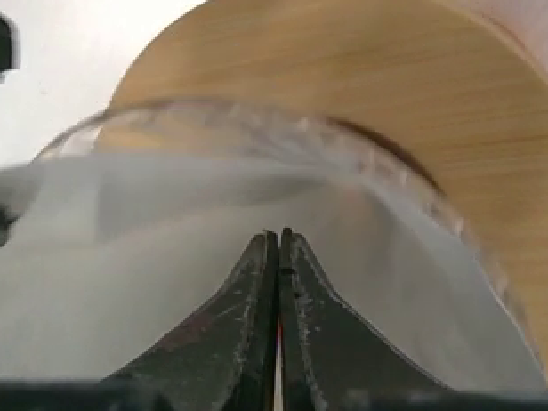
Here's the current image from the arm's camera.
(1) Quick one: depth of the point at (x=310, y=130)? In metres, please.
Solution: 0.135 m.
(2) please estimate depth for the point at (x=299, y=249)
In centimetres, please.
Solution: 12.8 cm.
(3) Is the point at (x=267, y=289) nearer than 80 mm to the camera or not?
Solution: No.
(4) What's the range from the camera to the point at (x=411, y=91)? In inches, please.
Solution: 5.3 in.
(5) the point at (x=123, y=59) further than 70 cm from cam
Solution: No.
